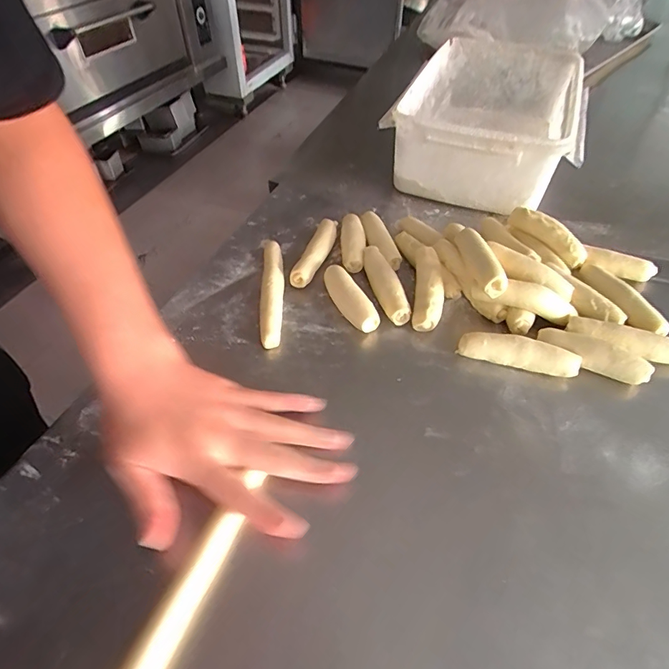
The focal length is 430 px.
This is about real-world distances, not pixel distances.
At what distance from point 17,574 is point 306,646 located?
20.7cm

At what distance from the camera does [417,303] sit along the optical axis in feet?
1.511

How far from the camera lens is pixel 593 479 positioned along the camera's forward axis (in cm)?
35.1

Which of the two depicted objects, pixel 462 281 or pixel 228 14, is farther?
pixel 228 14

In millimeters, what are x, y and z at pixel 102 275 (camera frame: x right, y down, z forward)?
(-188, -48, 351)

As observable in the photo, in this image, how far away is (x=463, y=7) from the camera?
1083 millimetres

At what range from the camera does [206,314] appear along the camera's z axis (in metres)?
0.477

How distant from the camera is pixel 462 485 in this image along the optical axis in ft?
1.143

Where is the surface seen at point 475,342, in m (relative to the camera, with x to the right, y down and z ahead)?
(0.137, 0.008, 0.419)

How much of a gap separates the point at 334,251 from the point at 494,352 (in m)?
0.236

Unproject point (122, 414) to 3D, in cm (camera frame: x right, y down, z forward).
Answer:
(-16.1, 6.1, 33.1)

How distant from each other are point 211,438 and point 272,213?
38.0 centimetres

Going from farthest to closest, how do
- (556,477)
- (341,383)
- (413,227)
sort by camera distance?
1. (413,227)
2. (341,383)
3. (556,477)

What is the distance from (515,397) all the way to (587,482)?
89mm

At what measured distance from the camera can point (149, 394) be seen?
335 mm

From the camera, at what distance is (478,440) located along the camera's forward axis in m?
0.371

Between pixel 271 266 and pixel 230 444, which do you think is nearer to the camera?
pixel 230 444

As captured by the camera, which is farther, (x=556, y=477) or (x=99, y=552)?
(x=556, y=477)

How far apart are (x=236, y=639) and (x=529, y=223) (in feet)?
1.700

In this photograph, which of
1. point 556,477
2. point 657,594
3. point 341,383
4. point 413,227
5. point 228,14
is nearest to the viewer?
point 657,594

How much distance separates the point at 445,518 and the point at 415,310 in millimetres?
208

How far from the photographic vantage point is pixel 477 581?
305mm

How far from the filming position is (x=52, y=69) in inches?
12.23
